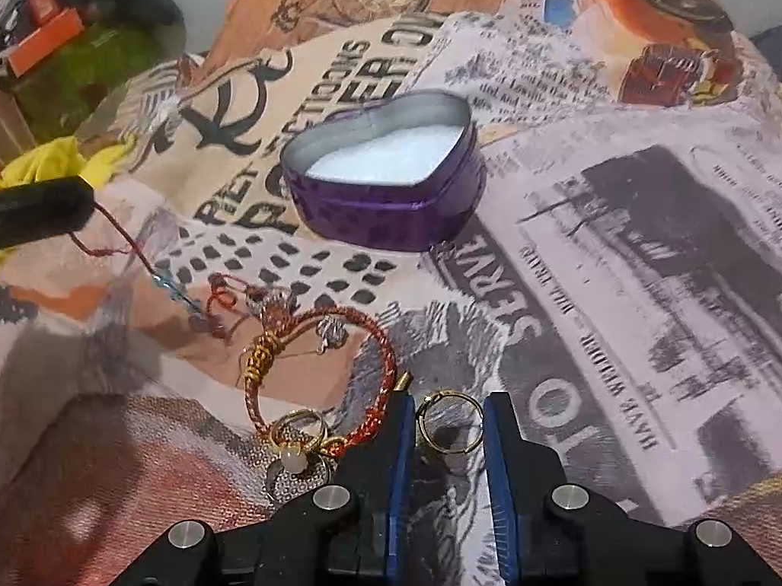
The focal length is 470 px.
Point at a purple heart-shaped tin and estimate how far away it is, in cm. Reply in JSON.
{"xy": [361, 202], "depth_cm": 19.4}
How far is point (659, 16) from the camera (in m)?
0.491
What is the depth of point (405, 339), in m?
0.166
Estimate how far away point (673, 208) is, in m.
0.193
